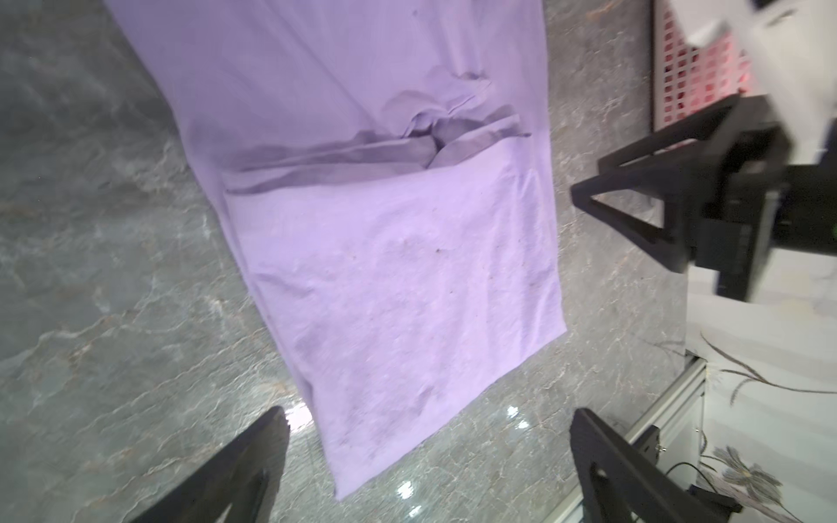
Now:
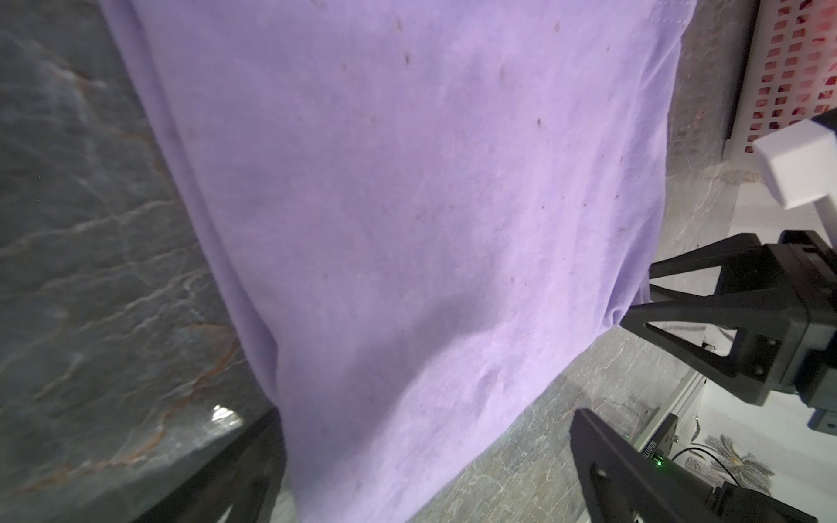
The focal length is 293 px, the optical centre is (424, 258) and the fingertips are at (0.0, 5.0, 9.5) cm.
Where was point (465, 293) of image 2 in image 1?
[402, 351]
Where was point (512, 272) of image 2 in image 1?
[432, 334]
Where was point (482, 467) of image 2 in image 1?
[434, 461]
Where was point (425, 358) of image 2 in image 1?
[382, 387]
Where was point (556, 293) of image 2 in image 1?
[473, 337]
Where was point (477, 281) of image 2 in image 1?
[408, 343]
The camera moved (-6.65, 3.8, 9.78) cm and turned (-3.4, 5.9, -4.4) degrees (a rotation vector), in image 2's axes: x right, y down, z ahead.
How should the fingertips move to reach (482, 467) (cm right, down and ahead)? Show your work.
Match in image 1: (434, 461)
Lens distortion: small
Without the rotation = (434, 461) rotated by (3.4, -5.9, 4.4) degrees = (390, 436)
Shift in x = 390 - 482 = -92 px
Pixels from centre = 390 - 424 = -34 px
Depth = (focal length · move right - pixels from centre · move ahead) / shift = (293 · (-6.65) - (-34) · 9.78) / (-92) = (-1948.45 - (-332.52)) / (-92) = -1615.93 / (-92) = 17.6 cm
Right of the camera ≈ 3.5 cm
Down from the camera ≈ 11.8 cm
Offset = (right, down, depth) - fingertips = (3.5, 11.8, 17.6) - (0.0, 5.0, 9.5) = (3.5, 6.8, 8.1) cm
If I closed now, would that point be between the fingertips? no
